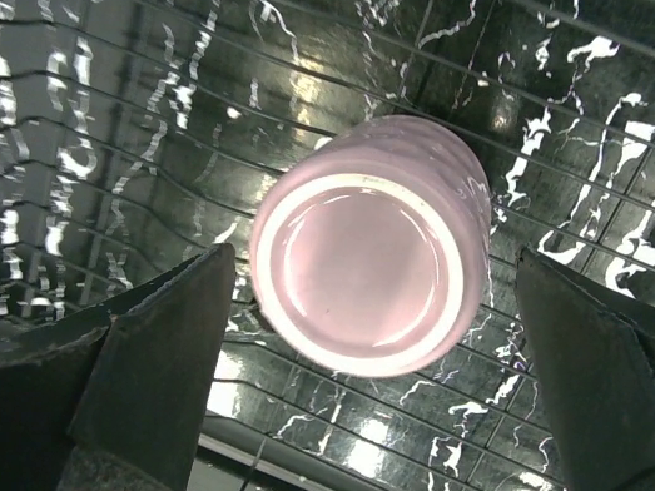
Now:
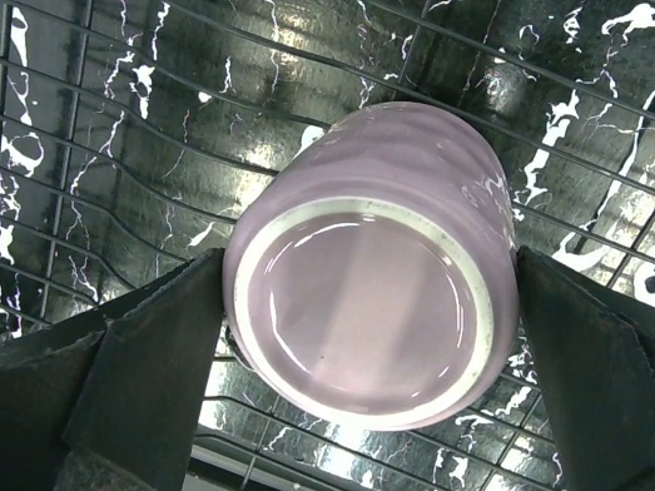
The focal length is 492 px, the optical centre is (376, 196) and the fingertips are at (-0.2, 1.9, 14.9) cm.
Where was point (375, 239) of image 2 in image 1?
[371, 208]
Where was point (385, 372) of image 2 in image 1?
[378, 322]
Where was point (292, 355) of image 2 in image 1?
[303, 308]
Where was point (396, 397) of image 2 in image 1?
[387, 344]
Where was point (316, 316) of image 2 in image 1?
[323, 274]
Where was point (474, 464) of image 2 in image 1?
[466, 451]
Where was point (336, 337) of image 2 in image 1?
[339, 292]
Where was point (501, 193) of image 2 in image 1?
[482, 190]
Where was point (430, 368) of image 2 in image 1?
[414, 318]
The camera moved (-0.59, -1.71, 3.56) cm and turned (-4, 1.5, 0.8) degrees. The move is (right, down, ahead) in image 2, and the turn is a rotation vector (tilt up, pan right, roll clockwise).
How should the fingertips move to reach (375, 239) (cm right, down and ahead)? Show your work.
In image 1: (371, 208)
Lens distortion: small
Corrected for the turn = (371, 208) rotated by (4, -1.5, -0.8) degrees = (358, 174)
Shift in y = 174 - 239 = -65 px
Pixels from centre = 174 - 196 = -22 px
Depth = (focal length × move down - pixels from centre × move ahead) / shift = (492 × (-1.71) - (-22) × 3.56) / (-65) = (-841.32 - (-78.32)) / (-65) = -763 / (-65) = 11.7 cm
Right of the camera = (x - centre x) × depth / focal length = (375 - 376) × 11.7 / 492 = 0.0 cm
Down from the camera = (y - centre y) × depth / focal length = (239 - 196) × 11.7 / 492 = 1.0 cm
From the fingertips = (right, down, depth) - fingertips = (0.0, 1.0, 11.7) - (-0.2, 1.9, 14.9) = (0.2, -0.9, -3.2) cm
Between the fingers? no
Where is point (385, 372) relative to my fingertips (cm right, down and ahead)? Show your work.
In image 1: (378, 322)
Lens distortion: small
Corrected for the turn = (378, 322) rotated by (4, -1.5, -0.8) degrees = (367, 286)
Shift in y = 286 - 372 = -86 px
Pixels from centre = 286 - 196 = 90 px
Depth = (focal length × move down - pixels from centre × move ahead) / shift = (492 × (-1.71) - 90 × 3.56) / (-86) = (-841.32 - 320.4) / (-86) = -1161.72 / (-86) = 13.5 cm
Right of the camera = (x - centre x) × depth / focal length = (385 - 376) × 13.5 / 492 = 0.2 cm
Down from the camera = (y - centre y) × depth / focal length = (372 - 196) × 13.5 / 492 = 4.8 cm
From the fingertips = (right, down, depth) - fingertips = (0.2, 4.8, 13.5) - (-0.2, 1.9, 14.9) = (0.4, 2.9, -1.4) cm
Between the fingers? maybe
